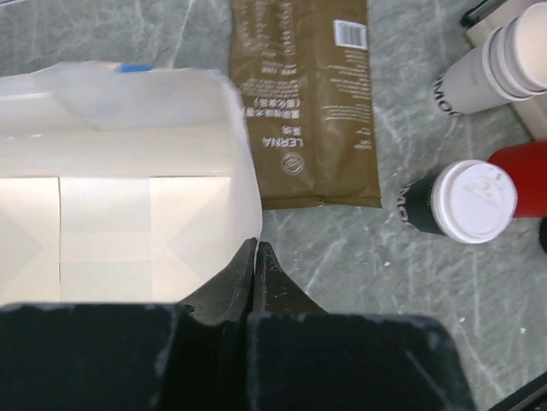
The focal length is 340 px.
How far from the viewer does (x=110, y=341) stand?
32 mm

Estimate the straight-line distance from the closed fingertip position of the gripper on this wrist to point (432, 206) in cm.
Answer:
27.1

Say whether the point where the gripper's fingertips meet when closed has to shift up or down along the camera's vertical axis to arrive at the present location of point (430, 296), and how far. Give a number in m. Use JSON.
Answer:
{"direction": "down", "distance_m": 0.105}

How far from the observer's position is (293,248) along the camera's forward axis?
0.421 m

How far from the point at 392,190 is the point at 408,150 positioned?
0.062 metres

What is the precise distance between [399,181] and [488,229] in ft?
0.439

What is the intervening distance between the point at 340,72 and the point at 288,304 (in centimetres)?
38.7

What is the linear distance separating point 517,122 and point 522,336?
1.047ft

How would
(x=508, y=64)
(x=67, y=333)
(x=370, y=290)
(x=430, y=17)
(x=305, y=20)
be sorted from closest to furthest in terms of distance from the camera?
(x=67, y=333), (x=508, y=64), (x=305, y=20), (x=370, y=290), (x=430, y=17)

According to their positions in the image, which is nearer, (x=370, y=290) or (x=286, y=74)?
(x=286, y=74)

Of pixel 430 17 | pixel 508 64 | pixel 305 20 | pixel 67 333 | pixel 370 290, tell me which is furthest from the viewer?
pixel 430 17

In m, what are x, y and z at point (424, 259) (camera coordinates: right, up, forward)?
(0.210, -0.072, 0.460)

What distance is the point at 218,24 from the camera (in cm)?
41.2

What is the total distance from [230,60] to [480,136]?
0.376 metres

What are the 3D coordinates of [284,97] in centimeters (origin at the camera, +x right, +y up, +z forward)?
(1.4, 13.3, 40.2)

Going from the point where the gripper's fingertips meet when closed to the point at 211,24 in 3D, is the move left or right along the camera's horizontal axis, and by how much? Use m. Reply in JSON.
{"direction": "left", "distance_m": 0.069}

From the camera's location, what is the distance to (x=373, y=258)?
0.444m

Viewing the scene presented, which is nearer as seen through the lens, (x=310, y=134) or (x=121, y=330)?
(x=121, y=330)

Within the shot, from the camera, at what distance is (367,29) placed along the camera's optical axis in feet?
1.403

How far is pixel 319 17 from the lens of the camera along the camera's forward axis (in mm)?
407

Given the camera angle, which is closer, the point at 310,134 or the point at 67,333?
the point at 67,333

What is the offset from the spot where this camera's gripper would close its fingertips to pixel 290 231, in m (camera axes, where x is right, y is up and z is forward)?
(0.028, -0.012, 0.271)

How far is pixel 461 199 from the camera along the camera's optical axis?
342 mm

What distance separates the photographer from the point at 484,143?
0.490 meters

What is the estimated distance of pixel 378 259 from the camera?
1.459 ft

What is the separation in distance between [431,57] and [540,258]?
0.343 meters

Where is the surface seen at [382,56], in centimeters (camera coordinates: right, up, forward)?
(15.2, 20.9, 45.9)
